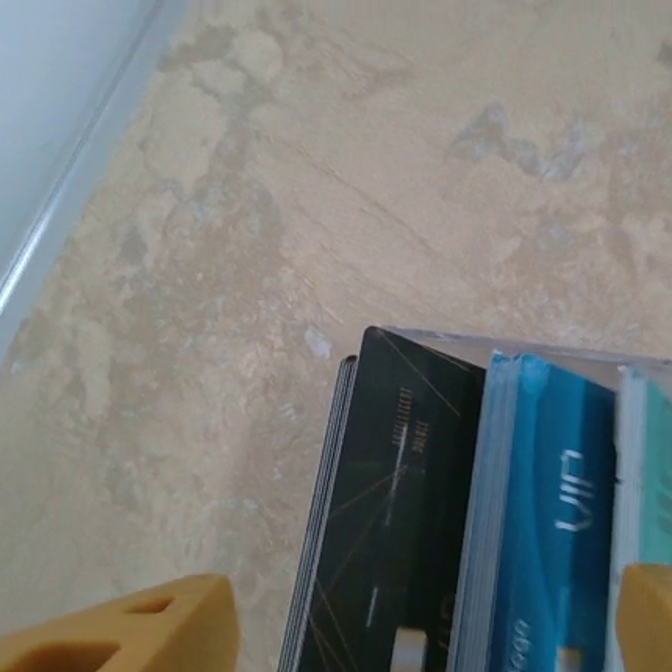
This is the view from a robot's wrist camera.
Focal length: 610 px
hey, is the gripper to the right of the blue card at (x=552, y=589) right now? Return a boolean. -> False
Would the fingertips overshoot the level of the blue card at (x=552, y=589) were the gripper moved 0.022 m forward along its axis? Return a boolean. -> False
